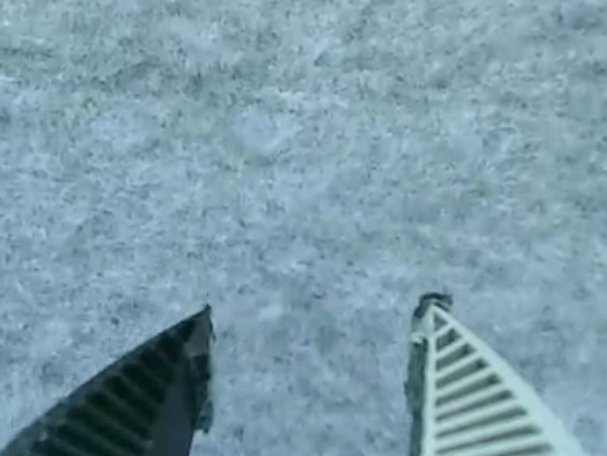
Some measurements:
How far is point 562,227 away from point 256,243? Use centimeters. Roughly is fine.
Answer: 6 cm
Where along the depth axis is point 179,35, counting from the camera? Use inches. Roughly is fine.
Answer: It's roughly 6 in from the lens.
